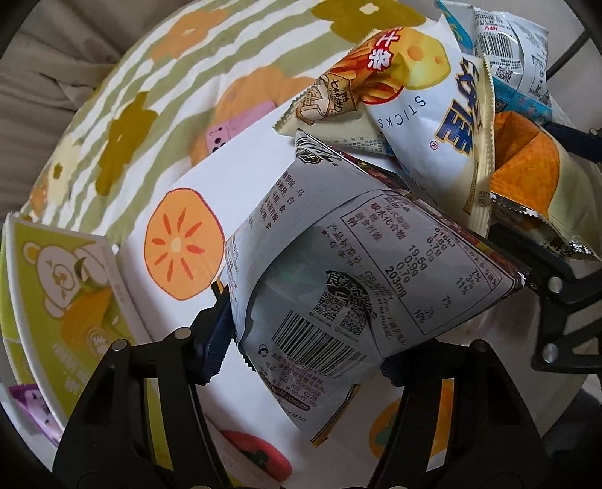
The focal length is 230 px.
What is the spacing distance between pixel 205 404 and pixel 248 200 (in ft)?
0.556

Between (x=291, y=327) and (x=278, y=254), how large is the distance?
28 millimetres

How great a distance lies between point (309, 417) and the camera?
77 millimetres

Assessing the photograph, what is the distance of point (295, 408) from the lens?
80mm

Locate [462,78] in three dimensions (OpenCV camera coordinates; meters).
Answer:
(0.074, -0.069, 0.067)

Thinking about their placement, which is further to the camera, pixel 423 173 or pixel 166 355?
pixel 423 173

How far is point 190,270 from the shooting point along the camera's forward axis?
154mm

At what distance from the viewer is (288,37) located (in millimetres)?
391

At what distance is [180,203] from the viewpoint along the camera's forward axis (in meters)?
0.164

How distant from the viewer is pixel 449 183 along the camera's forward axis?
85mm

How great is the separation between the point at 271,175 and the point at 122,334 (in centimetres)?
15.7

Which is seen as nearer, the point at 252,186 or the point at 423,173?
the point at 423,173

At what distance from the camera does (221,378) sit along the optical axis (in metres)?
0.140

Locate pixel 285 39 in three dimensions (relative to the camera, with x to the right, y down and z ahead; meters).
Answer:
(-0.032, -0.436, 0.393)

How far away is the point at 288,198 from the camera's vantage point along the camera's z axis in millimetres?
84

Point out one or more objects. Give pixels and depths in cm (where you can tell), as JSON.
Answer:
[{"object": "white fruit-printed cloth", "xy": [241, 166], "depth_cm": 15.8}, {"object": "grey snack bag", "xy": [339, 271], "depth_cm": 7.5}, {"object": "green-and-white box", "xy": [57, 286]}]

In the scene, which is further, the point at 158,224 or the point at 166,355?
the point at 158,224

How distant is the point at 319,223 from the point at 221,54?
59.5 cm
